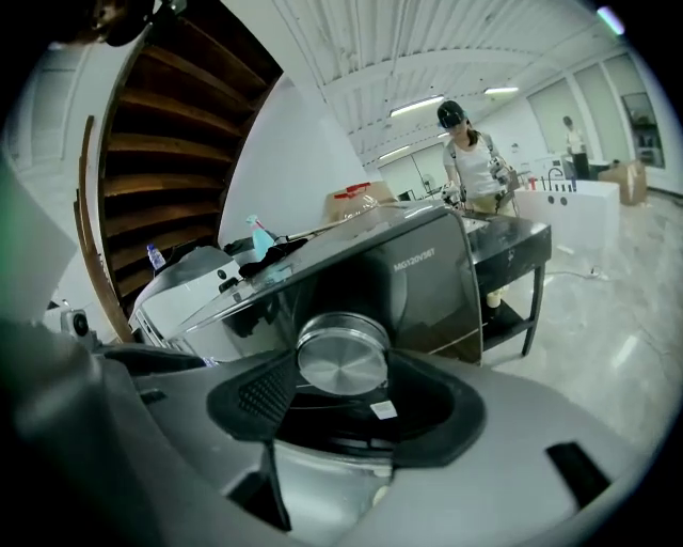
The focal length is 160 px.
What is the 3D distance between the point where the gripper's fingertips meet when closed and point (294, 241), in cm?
50.5

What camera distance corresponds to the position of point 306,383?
0.421 feet

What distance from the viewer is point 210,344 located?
0.450 ft

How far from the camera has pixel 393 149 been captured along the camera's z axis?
4.612m

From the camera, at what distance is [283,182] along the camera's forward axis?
141.0 centimetres

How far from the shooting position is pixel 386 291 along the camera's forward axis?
0.096 m

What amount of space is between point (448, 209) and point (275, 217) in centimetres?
170.4

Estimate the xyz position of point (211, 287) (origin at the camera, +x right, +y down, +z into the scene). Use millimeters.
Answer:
(-546, 76, 576)

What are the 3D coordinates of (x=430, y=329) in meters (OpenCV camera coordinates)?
(0.062, 0.041, 0.100)

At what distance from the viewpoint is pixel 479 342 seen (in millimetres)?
101

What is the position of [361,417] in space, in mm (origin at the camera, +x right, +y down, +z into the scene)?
(22, 159, 138)

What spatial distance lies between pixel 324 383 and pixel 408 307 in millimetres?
79

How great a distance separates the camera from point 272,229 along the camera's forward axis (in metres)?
1.583

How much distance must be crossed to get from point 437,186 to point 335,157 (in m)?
5.976

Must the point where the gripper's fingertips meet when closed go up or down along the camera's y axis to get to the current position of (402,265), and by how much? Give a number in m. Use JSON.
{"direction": "up", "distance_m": 0.056}

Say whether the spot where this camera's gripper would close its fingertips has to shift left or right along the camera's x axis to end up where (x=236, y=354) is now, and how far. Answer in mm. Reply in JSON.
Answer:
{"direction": "left", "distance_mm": 95}

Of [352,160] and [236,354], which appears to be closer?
[236,354]

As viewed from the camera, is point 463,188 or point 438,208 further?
point 463,188

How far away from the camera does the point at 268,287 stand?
10.8cm

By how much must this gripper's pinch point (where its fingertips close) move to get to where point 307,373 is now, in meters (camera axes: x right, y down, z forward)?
(-0.018, 0.025, 0.003)

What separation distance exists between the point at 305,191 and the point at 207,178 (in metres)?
0.995

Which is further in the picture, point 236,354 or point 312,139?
point 312,139

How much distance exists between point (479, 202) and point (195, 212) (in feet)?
7.625

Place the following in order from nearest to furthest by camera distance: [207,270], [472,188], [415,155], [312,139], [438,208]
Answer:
[438,208]
[207,270]
[472,188]
[312,139]
[415,155]

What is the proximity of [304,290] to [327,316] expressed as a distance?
2.2 cm

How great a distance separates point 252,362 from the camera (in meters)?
0.064

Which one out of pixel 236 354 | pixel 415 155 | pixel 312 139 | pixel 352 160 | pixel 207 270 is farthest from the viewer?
pixel 415 155
